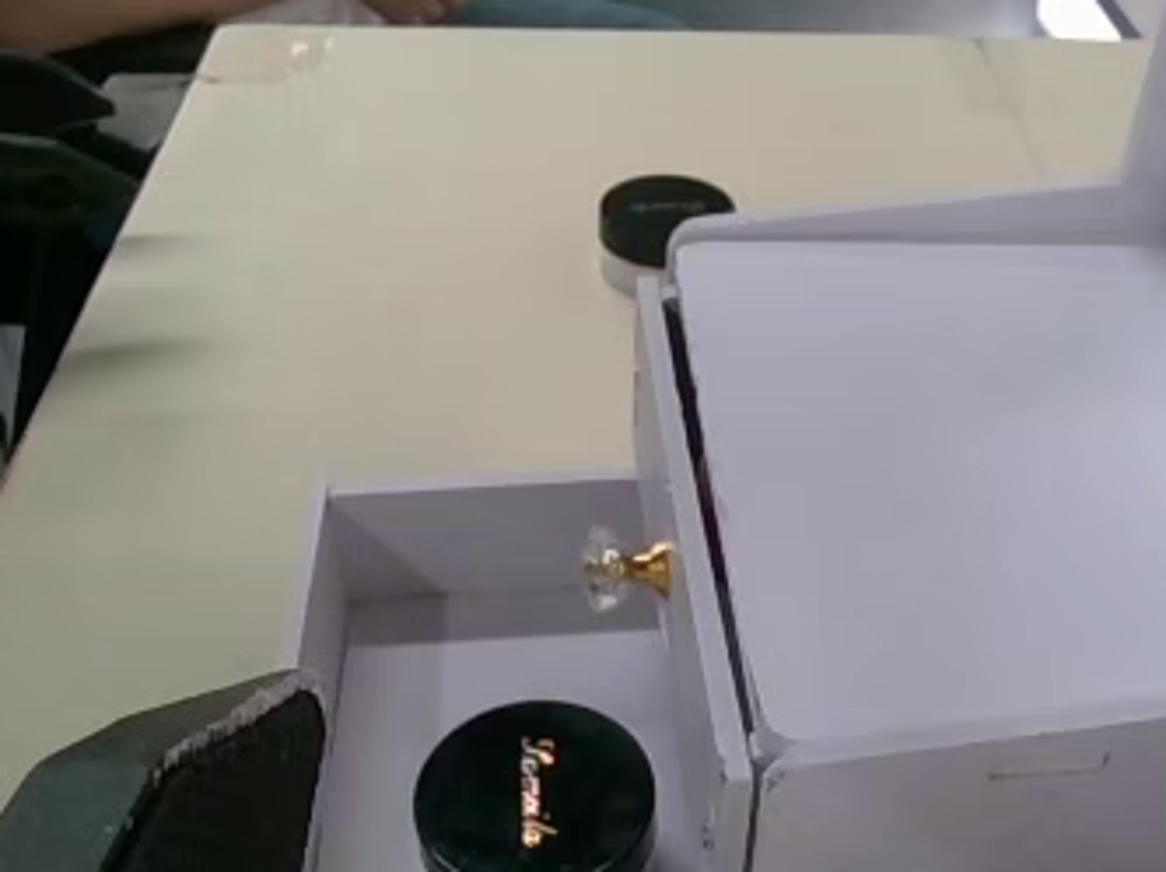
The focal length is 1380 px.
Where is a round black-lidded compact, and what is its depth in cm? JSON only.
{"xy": [537, 803], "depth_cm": 29.7}
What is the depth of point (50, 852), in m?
0.066
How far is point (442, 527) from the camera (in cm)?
36.2
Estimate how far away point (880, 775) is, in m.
0.213
